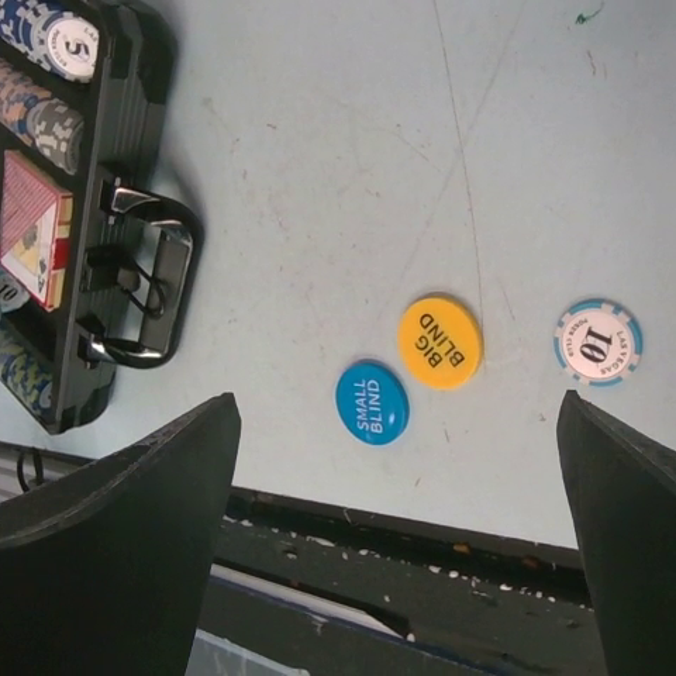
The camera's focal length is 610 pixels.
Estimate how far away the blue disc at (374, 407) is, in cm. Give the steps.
Actual size ≈ 5.0 cm
Endpoints: (348, 367), (395, 438)
Apparent size = √((395 − 348)² + (438 − 367)²) = 85 px
Distance from the camera = focal length × actual size / apparent size = 610 × 5.0 / 85 = 35.9 cm
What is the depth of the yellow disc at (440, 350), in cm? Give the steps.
Actual size ≈ 5.0 cm
Endpoints: (440, 296), (440, 389)
Apparent size = 389 − 296 = 93 px
Distance from the camera = focal length × actual size / apparent size = 610 × 5.0 / 93 = 32.8 cm
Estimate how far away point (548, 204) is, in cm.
28.0
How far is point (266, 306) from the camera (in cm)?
39.5
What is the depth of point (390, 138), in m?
0.32
